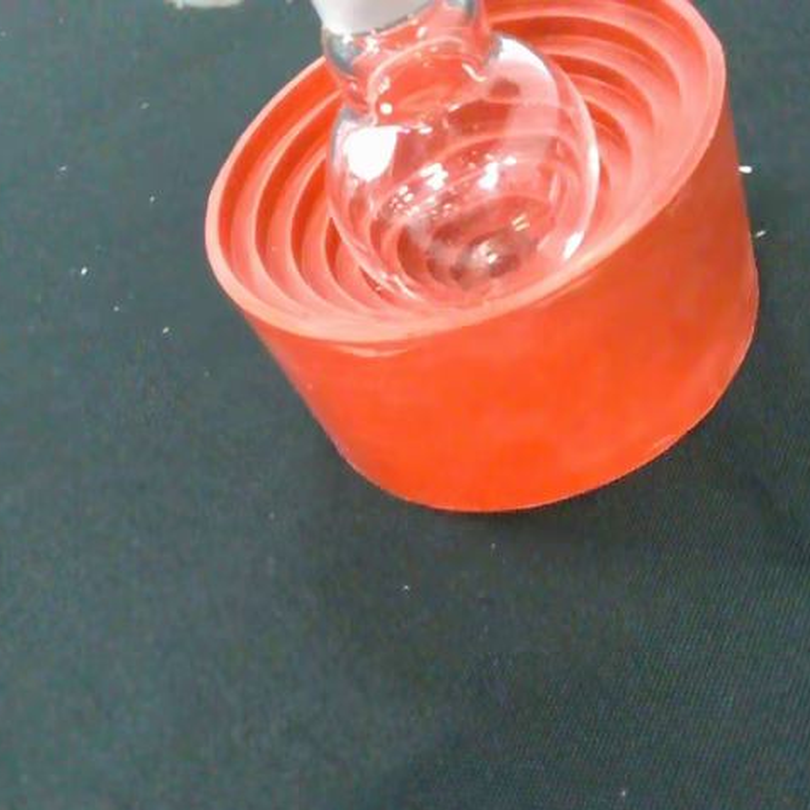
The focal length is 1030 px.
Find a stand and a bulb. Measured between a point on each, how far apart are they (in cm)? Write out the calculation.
Stand: pixel (544, 374), depth ≈ 15.9 cm
Bulb: pixel (461, 170), depth ≈ 17.2 cm
Gap in the image plane ≈ 3.6 cm
Depth gap = 17.2 − 15.9 = 1.3 cm
Distance = √(gap in the image plane² + depth gap²) = √(3.6² + 1.3²) = 3.8 cm
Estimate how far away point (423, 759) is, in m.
0.17
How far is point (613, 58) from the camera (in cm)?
19.0
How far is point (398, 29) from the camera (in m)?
0.16
